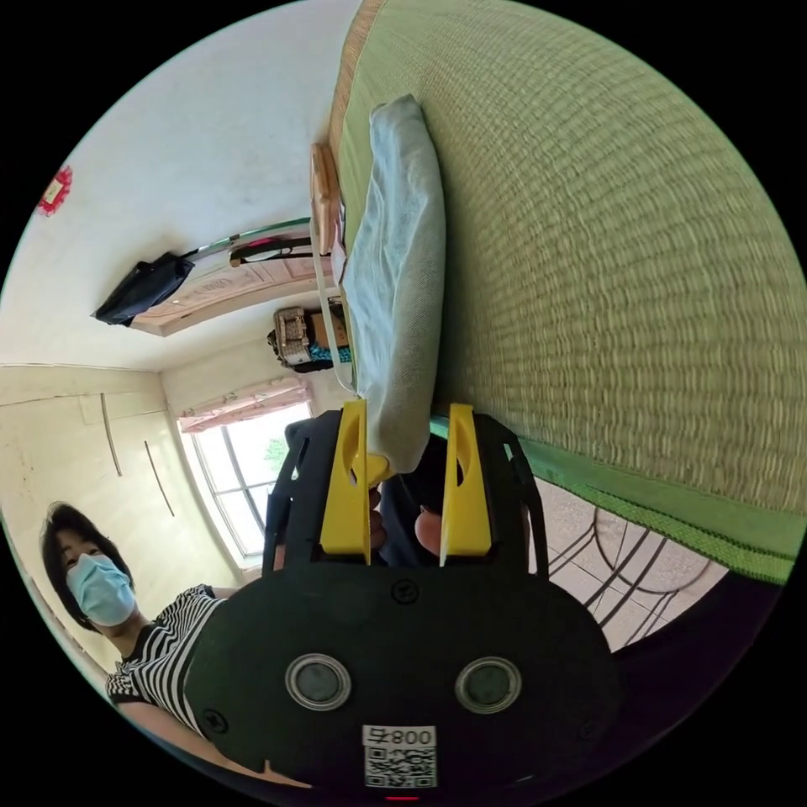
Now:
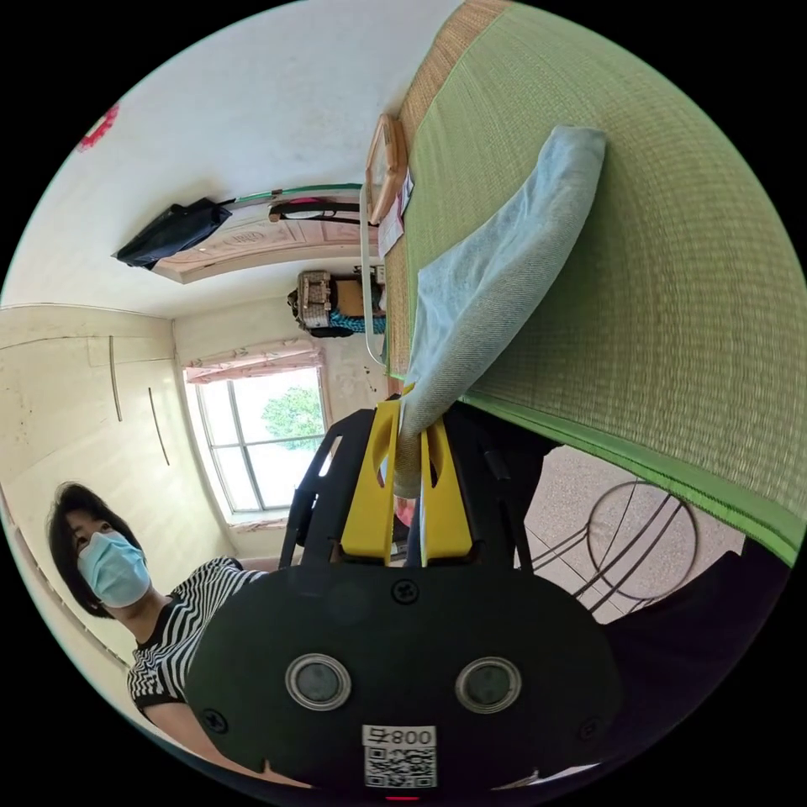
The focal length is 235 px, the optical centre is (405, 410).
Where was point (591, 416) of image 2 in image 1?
[506, 421]
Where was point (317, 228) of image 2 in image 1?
[281, 266]
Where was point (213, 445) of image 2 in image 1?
[216, 491]
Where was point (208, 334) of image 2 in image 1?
[197, 382]
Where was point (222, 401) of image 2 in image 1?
[219, 447]
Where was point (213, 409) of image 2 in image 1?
[211, 456]
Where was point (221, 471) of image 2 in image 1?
[227, 516]
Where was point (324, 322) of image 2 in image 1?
[306, 357]
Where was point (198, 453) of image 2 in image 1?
[202, 501]
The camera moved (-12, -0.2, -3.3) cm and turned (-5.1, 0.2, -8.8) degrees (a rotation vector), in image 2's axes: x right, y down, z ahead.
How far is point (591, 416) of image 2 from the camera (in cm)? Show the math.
Same point in image 1: (506, 421)
Lens distortion: too large to triangulate
Depth ≈ 20.2 cm
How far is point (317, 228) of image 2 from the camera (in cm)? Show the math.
Same point in image 1: (281, 266)
Lens distortion: too large to triangulate
Depth ≈ 154.3 cm
